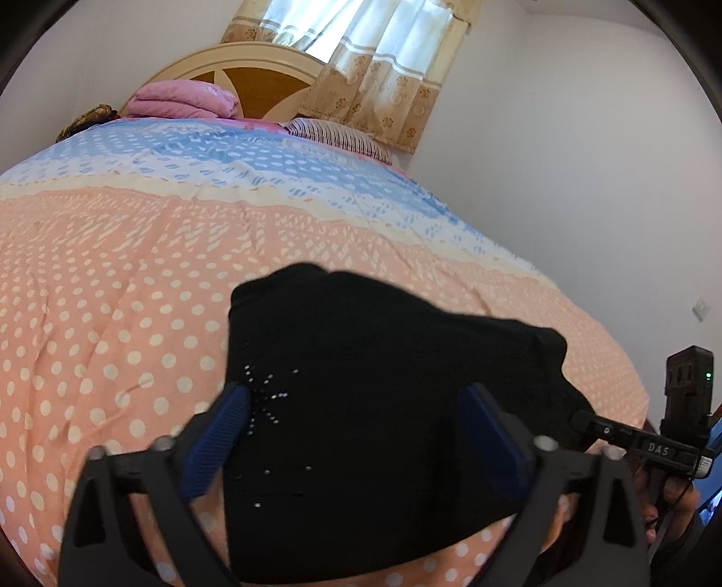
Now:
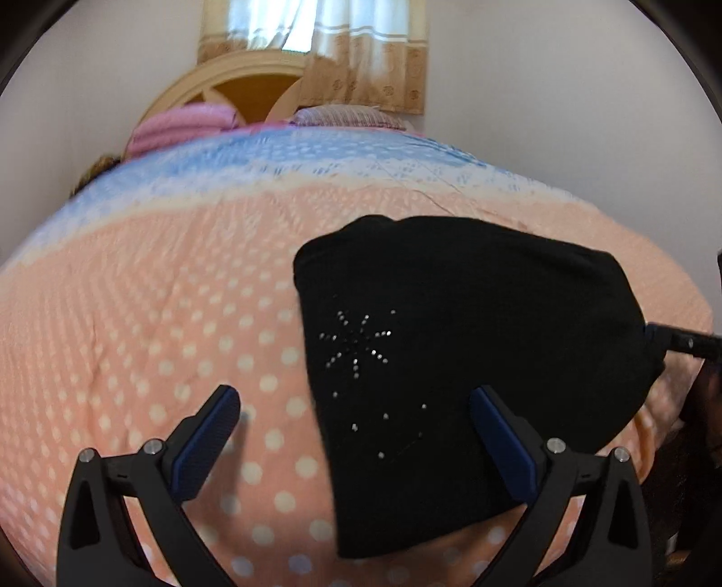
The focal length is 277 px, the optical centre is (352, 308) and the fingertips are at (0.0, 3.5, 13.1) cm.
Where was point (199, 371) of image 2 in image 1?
[140, 382]
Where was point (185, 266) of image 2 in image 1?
[144, 261]
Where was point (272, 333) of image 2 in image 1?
[213, 361]
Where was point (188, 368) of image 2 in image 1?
[130, 376]
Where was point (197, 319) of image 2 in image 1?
[146, 326]
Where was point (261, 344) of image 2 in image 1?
[201, 370]
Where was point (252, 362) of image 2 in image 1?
[190, 386]
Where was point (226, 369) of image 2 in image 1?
[165, 387]
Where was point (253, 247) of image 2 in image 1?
[212, 261]
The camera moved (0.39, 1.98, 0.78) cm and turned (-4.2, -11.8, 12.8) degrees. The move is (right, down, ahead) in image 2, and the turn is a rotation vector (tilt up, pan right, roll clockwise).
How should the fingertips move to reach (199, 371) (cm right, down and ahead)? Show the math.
Match in image 1: (140, 382)
Lens distortion: too large to triangulate
Depth by eye ≈ 13.7 cm
Right of the camera ≈ -8.7 cm
Down from the camera ≈ 3.6 cm
Offset = (right, down, depth) − fingertips = (-8.7, 3.6, 13.7) − (0.0, 3.5, 13.1) = (-8.7, 0.1, 0.6) cm
Would the fingertips close on that exact spot? no
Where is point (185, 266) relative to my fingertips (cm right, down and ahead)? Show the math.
Match in image 1: (144, 261)
Lens distortion: too large to triangulate
Depth by eye ≈ 21.9 cm
Right of the camera ≈ -15.5 cm
Down from the camera ≈ -3.8 cm
Offset = (right, down, depth) − fingertips = (-15.5, -3.8, 21.9) − (0.0, 3.5, 13.1) = (-15.5, -7.3, 8.8) cm
Would the fingertips close on that exact spot? no
